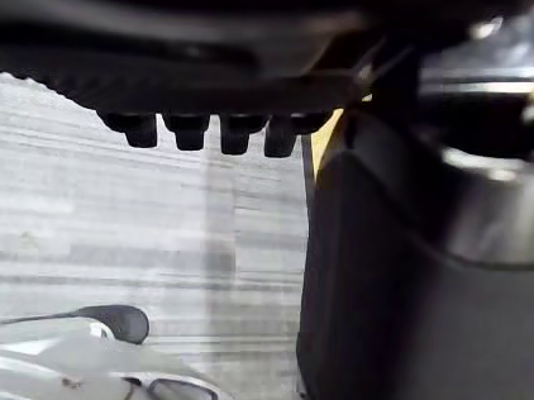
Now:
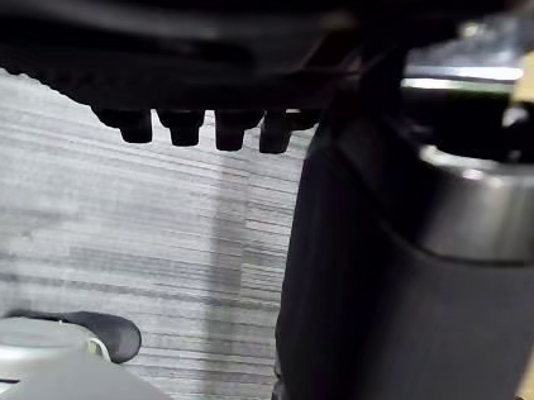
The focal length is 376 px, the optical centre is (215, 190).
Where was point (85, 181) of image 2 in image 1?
[80, 179]
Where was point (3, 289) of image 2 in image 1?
[8, 292]
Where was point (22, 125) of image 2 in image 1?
[12, 127]
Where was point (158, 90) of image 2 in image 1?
on the gripper
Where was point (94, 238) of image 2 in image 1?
[94, 234]
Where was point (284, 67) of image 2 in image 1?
on the gripper
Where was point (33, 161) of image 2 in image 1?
[26, 162]
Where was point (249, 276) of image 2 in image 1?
[246, 260]
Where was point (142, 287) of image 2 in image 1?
[145, 278]
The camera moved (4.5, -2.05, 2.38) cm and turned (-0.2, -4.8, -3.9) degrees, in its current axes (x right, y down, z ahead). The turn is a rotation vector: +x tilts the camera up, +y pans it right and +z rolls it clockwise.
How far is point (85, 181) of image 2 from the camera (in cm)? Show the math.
Match in image 1: (80, 179)
Lens distortion: small
Corrected for the turn = (80, 179) rotated by (0.2, 4.8, 3.9) degrees = (116, 170)
Disparity in x = 116 − 85 = 31 px
Pixels from centre = 116 − 215 = -99 px
Depth = (focal length × move right − pixels from centre × move ahead) / disparity = (376 × 4.5 − (-99) × 2.38) / 31 = (1692 − (-235.62)) / 31 = 1927.62 / 31 = 62.2 cm
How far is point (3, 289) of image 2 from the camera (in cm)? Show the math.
Match in image 1: (8, 292)
Lens distortion: small
Corrected for the turn = (8, 292) rotated by (0.2, 4.8, 3.9) degrees = (41, 274)
Disparity in x = 41 − 3 = 38 px
Pixels from centre = 41 − 215 = -174 px
Depth = (focal length × move right − pixels from centre × move ahead) / disparity = (376 × 4.5 − (-174) × 2.38) / 38 = (1692 − (-414.12)) / 38 = 2106.12 / 38 = 55.4 cm
